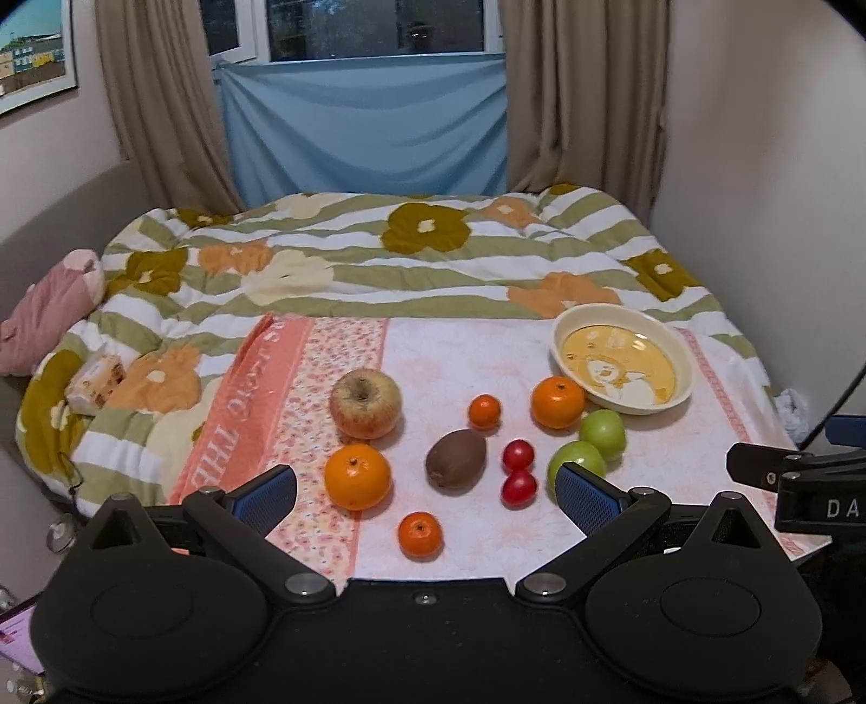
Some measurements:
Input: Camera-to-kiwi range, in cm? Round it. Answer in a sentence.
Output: The distance between the lens and the kiwi is 36 centimeters.
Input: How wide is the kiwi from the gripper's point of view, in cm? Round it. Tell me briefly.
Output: Width-wise, the kiwi comes in at 6 centimeters.
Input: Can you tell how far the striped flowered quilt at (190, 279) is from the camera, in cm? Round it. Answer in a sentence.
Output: The image puts the striped flowered quilt at a depth of 98 centimeters.
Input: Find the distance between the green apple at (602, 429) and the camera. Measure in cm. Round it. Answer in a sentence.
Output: The green apple at (602, 429) has a depth from the camera of 36 centimeters.
